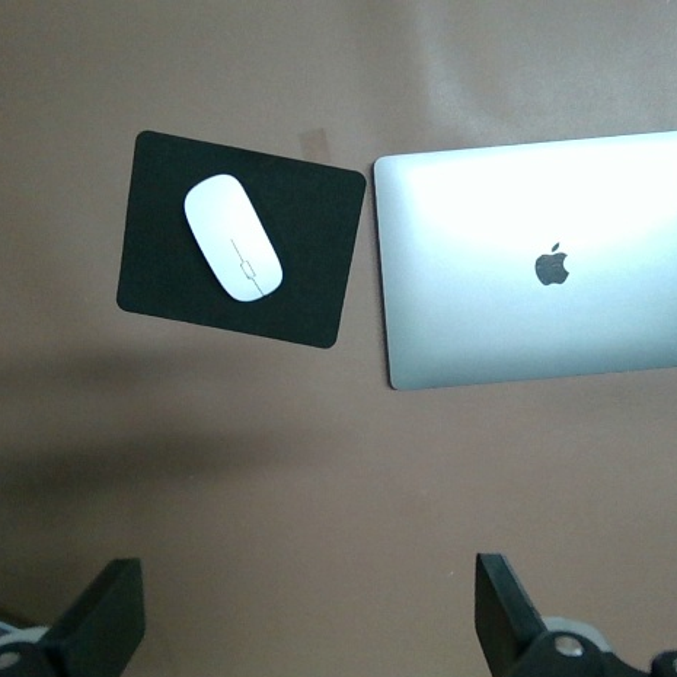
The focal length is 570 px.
I want to point straight at the silver-grey laptop at (542,261). In my camera view, up or down? up
Work out how far the silver-grey laptop at (542,261) is from the camera's viewpoint. approx. 20.0 inches
Need the left-right offset of the silver-grey laptop at (542,261) wrt the fingertips. 7.3 inches to the right
